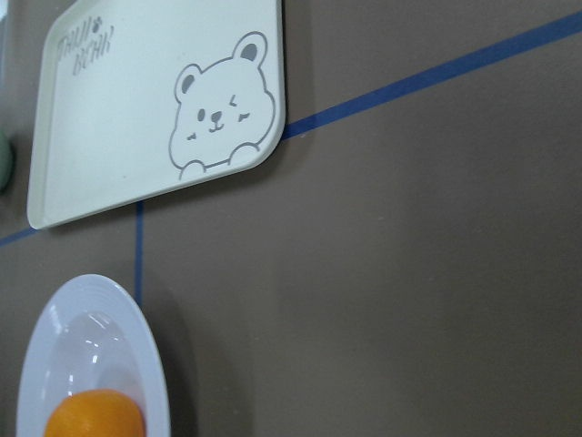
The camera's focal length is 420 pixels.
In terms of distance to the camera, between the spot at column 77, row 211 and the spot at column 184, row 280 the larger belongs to the spot at column 77, row 211.
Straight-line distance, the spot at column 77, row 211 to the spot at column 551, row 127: 0.425 m.
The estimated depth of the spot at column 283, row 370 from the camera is 0.259 m.
